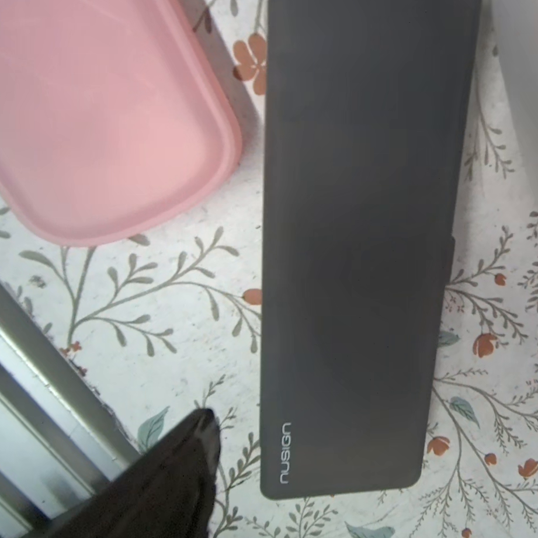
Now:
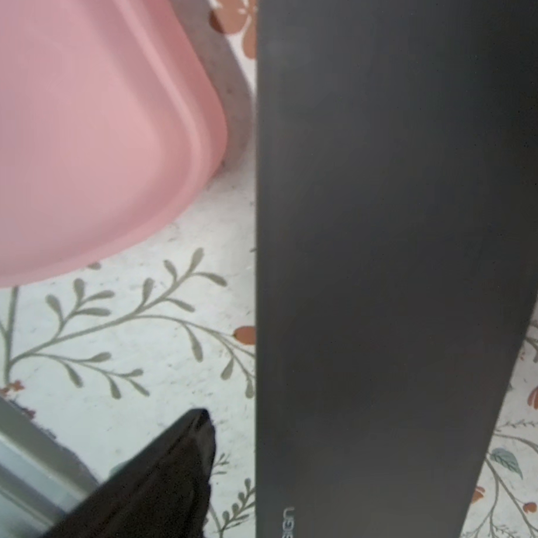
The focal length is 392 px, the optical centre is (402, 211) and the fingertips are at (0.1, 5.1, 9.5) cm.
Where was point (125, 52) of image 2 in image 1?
[186, 89]
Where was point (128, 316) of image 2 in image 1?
[165, 283]
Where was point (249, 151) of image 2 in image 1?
[258, 153]
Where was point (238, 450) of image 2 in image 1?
[244, 403]
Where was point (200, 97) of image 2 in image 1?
[228, 115]
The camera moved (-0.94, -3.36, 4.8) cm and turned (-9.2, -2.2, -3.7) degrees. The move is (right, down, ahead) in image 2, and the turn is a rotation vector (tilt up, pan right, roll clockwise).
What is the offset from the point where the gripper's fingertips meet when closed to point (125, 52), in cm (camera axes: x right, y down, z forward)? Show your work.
Match in image 1: (186, 89)
Lens distortion: small
With the camera's turn undone = (186, 89) rotated by (9.2, 2.2, 3.7) degrees = (202, 5)
Parallax in x = 202 - 125 = 77 px
Pixels from centre = 202 - 402 = -200 px
Depth = (focal length * move right - pixels from centre * move ahead) / parallax = (392 * (-0.94) - (-200) * 4.8) / 77 = (-368.48 - (-960)) / 77 = 591.52 / 77 = 7.7 cm
Right of the camera ≈ -5.4 cm
Down from the camera ≈ -2.9 cm
From the fingertips = (right, down, depth) - fingertips = (-5.4, -2.9, 7.7) - (0.1, 5.1, 9.5) = (-5.5, -8.0, -1.8) cm
Between the fingers? no
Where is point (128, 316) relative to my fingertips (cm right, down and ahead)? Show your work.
Match in image 1: (165, 283)
Lens distortion: small
With the camera's turn undone = (165, 283) rotated by (9.2, 2.2, 3.7) degrees = (186, 204)
Parallax in y = 204 - 316 = -112 px
Pixels from centre = 204 - 211 = -7 px
Depth = (focal length * move down - pixels from centre * move ahead) / parallax = (392 * (-3.36) - (-7) * 4.8) / (-112) = (-1317.12 - (-33.6)) / (-112) = -1283.52 / (-112) = 11.5 cm
Right of the camera ≈ -8.1 cm
Down from the camera ≈ 2.9 cm
From the fingertips = (right, down, depth) - fingertips = (-8.1, 2.9, 11.5) - (0.1, 5.1, 9.5) = (-8.2, -2.2, 2.0) cm
Between the fingers? no
